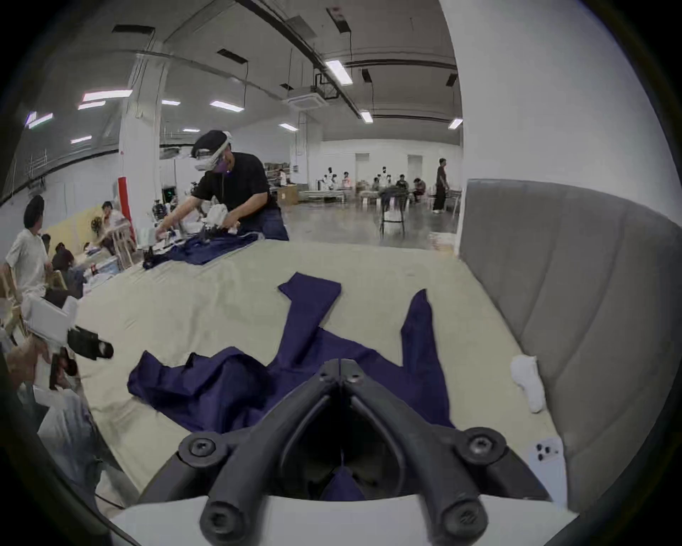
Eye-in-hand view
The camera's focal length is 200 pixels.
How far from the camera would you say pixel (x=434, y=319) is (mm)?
457
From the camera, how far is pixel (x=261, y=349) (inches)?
14.8
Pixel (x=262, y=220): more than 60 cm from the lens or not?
yes
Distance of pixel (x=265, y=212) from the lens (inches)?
52.8
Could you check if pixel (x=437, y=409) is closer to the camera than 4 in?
no
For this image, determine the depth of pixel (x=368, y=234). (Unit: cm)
326.0
